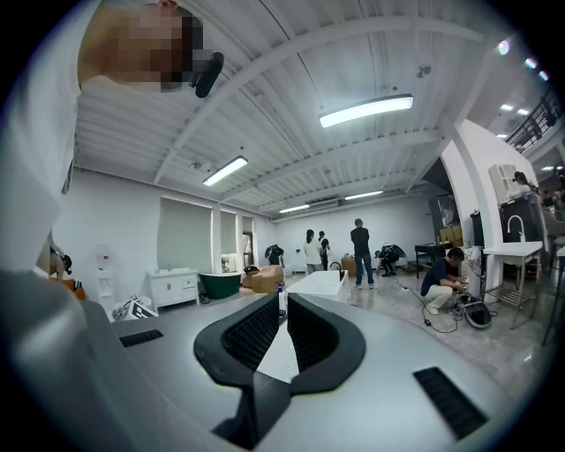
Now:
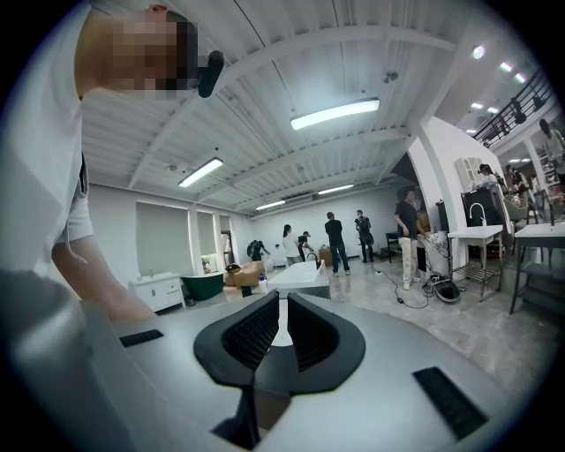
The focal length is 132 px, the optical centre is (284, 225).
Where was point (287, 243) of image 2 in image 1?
[309, 249]
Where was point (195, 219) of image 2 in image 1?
[218, 218]
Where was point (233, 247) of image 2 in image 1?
[254, 249]
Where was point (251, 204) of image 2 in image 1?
[274, 206]
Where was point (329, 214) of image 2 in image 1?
[357, 220]
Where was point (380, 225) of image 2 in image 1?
[408, 236]
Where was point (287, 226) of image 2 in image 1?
[310, 231]
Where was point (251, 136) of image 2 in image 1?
[277, 135]
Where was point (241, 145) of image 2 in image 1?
[266, 144]
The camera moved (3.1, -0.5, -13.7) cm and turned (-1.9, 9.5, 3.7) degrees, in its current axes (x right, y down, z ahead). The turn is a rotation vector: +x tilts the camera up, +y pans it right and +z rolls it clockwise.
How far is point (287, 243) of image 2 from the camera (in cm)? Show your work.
In image 1: (309, 249)
Lens distortion: small
With the camera's turn undone = (309, 249) rotated by (1.9, -9.5, -3.7) degrees = (288, 243)
Shift in x = 288 - 287 = 1 px, too small to triangulate
Depth ~ 317.5 cm
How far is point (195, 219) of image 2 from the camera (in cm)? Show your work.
In image 1: (218, 218)
Lens distortion: too large to triangulate
Depth ~ 359.3 cm
